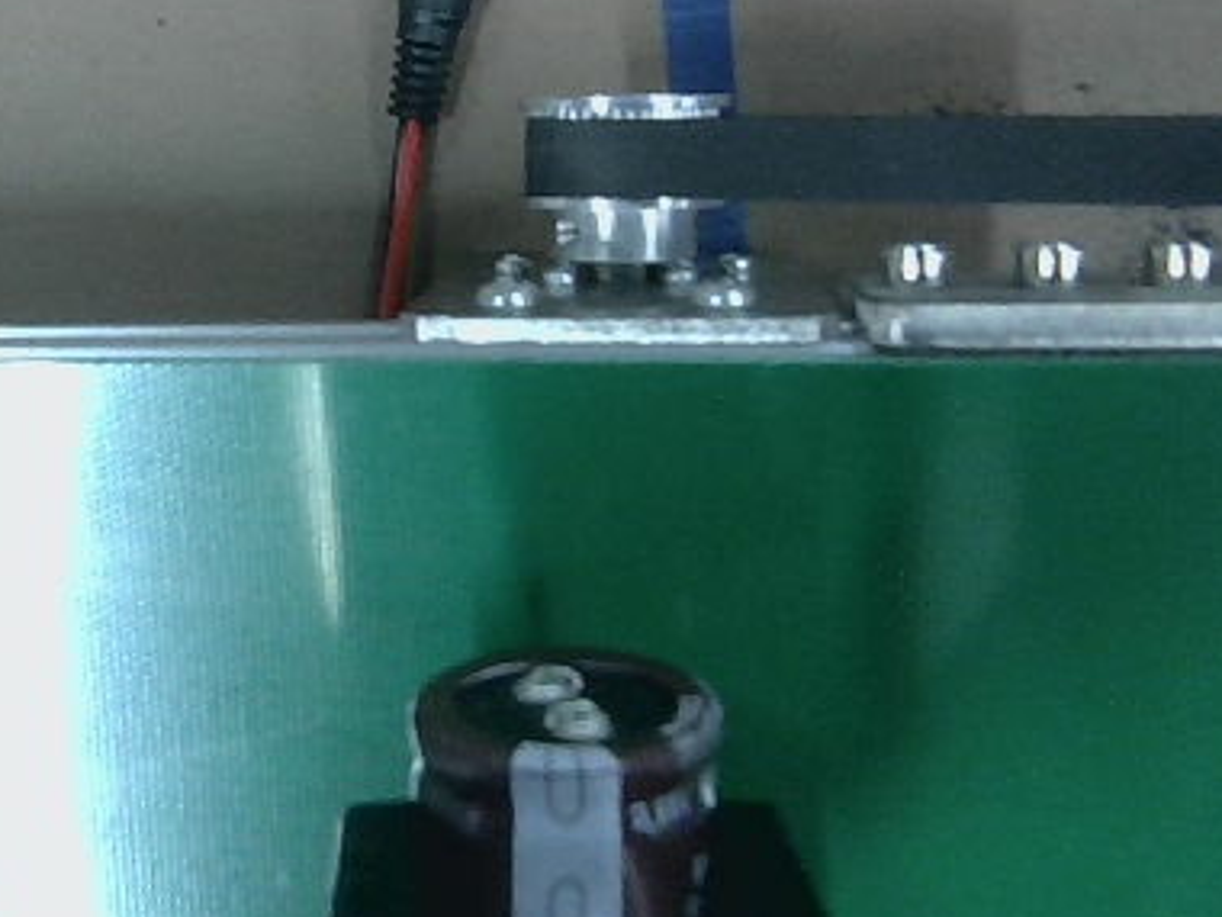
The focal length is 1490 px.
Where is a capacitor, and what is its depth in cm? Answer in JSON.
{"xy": [564, 760], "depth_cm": 12.9}
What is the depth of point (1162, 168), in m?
0.164
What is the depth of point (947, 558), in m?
0.166
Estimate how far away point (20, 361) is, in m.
0.174
